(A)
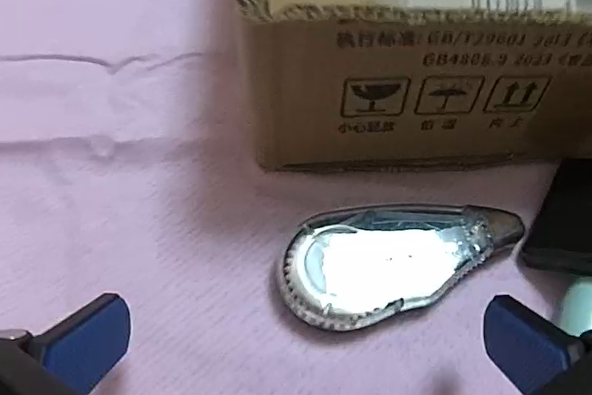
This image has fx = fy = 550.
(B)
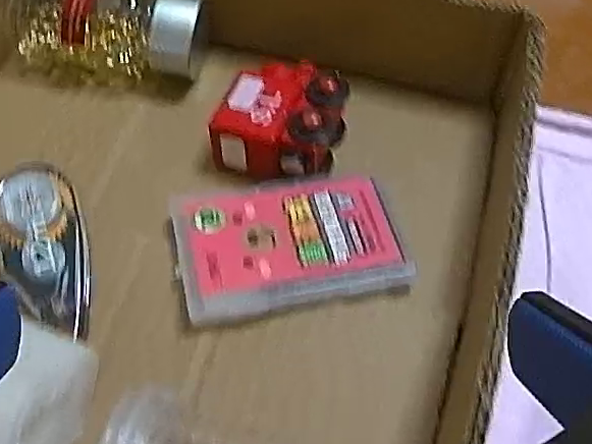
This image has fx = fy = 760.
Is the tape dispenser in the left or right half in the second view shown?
left

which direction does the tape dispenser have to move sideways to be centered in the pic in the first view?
left

